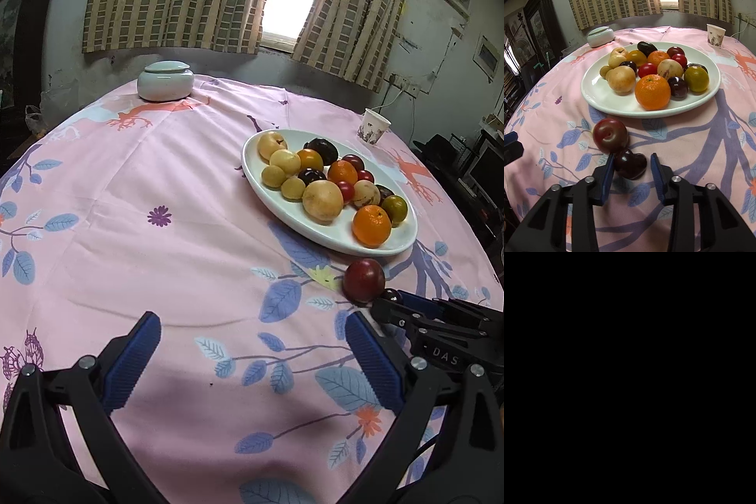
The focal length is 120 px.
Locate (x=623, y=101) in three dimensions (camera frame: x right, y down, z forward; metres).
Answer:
(-0.009, -0.037, 0.180)

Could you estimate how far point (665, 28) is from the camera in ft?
1.436

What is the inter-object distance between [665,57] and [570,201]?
9.26 inches

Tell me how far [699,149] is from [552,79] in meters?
0.472

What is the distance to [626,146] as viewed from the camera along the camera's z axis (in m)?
0.139

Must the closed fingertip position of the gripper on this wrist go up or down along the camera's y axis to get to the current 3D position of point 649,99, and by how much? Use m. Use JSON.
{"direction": "up", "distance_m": 0.068}

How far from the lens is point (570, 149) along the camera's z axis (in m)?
0.154

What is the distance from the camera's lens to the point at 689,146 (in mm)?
121

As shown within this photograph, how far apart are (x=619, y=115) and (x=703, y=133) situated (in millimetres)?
103

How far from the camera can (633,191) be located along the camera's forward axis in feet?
0.356

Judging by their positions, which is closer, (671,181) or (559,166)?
(671,181)

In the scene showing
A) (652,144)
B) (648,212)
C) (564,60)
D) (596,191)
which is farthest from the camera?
(564,60)

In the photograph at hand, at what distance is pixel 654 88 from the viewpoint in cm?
13.2

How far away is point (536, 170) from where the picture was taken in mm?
146

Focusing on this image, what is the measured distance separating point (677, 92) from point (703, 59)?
0.132 meters

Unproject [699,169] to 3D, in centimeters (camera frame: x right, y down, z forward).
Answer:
(7.3, 4.5, 10.4)

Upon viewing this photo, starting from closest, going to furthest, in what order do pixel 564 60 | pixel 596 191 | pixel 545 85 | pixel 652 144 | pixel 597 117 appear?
pixel 596 191
pixel 652 144
pixel 597 117
pixel 545 85
pixel 564 60

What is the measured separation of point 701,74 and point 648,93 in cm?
8.2

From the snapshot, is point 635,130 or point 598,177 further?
point 635,130

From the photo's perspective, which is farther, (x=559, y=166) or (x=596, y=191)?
(x=559, y=166)

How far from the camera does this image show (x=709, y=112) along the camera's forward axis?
138 mm

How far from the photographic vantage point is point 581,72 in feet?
0.997

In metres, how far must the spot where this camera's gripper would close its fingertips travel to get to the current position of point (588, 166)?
0.058

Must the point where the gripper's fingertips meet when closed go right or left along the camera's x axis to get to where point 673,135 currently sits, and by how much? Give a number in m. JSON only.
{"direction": "right", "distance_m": 0.046}

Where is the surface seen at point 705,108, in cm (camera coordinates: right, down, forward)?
(10.7, -2.5, 14.3)

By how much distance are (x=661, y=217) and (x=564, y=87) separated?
339 mm

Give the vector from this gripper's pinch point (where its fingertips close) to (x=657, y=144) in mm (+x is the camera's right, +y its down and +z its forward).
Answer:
(27, -16, 4)
